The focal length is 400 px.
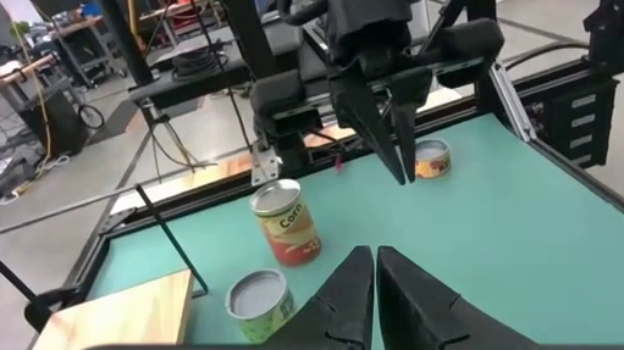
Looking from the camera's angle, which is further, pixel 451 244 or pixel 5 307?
pixel 5 307

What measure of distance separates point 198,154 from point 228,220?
271.5 centimetres

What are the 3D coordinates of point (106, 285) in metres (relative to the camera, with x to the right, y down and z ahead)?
(-0.316, 0.172, 0.621)

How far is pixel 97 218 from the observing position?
2.91 m

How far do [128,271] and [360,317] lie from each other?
659 millimetres

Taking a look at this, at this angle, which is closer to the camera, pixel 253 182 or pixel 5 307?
pixel 253 182

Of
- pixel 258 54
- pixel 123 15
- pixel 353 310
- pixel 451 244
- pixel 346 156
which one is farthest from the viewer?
pixel 123 15

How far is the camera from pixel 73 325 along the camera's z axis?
0.50m

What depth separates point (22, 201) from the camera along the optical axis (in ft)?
11.68

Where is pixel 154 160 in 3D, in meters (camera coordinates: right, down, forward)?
(-1.305, -0.118, 3.388)

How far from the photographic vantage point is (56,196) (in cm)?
345.3

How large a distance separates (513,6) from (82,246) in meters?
4.41

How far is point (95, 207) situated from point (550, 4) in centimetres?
444.3

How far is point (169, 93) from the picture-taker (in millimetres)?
1058

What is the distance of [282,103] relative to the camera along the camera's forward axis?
0.29 metres

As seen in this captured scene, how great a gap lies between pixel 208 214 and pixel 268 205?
255mm

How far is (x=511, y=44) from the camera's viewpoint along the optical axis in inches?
127.55

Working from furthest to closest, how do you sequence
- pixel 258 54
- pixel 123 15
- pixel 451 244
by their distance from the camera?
pixel 123 15, pixel 258 54, pixel 451 244

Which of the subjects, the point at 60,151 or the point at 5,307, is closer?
the point at 5,307

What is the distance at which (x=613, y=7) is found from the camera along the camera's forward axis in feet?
2.04

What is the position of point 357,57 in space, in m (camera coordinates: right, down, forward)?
(0.033, -0.085, 0.290)

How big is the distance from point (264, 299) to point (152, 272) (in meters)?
0.30

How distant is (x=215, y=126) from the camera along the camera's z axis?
3674mm
